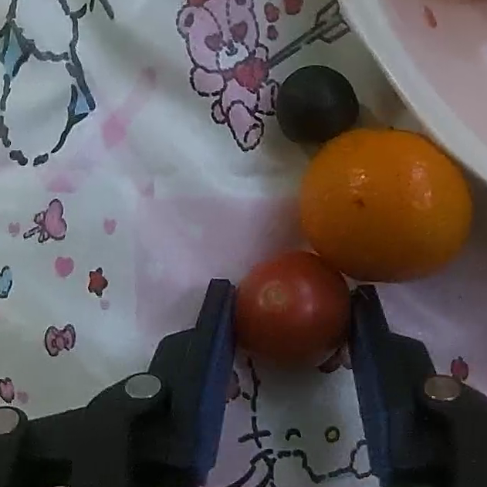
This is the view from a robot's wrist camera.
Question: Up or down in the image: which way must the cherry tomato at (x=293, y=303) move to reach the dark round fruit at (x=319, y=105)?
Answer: Up.

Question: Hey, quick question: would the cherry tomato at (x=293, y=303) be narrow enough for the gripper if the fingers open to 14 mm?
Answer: No.

